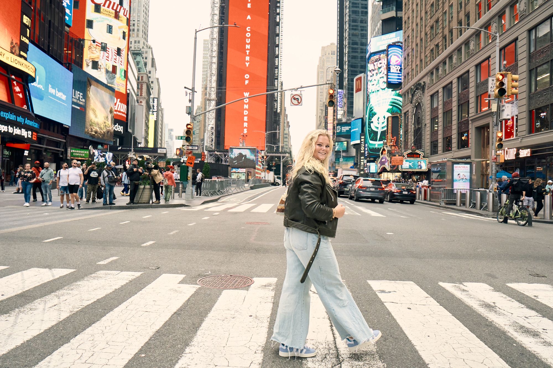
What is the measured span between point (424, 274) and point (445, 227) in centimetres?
727

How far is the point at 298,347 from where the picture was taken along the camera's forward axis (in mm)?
3234

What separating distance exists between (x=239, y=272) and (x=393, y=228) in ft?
24.0

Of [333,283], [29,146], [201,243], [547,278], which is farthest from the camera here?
[29,146]

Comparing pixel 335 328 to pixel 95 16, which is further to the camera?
pixel 95 16

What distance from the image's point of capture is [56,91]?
4616 cm

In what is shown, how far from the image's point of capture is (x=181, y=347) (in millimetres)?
3414

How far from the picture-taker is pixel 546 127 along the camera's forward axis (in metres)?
27.3

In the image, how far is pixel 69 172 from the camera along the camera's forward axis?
51.4 feet

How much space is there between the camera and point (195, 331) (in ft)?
12.4

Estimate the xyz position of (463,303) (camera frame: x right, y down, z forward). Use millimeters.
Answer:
(2092, 1340, 4852)

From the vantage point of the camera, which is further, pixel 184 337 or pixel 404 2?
pixel 404 2

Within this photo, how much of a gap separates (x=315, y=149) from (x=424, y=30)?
5878 centimetres

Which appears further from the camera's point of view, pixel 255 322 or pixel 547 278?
pixel 547 278

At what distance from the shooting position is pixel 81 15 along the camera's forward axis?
76.9 m

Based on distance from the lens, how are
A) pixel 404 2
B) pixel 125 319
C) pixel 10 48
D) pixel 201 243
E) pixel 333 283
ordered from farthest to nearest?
pixel 404 2, pixel 10 48, pixel 201 243, pixel 125 319, pixel 333 283

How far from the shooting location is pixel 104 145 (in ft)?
249

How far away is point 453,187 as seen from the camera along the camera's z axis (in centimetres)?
2722

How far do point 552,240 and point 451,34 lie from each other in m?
40.7

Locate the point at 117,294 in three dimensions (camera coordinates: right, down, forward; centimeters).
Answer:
(-179, 125, 488)

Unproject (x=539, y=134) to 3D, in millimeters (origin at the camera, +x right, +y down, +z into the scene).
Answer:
(16806, -3165, 27781)

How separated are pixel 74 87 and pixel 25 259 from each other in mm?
54383

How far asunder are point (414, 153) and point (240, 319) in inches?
1614
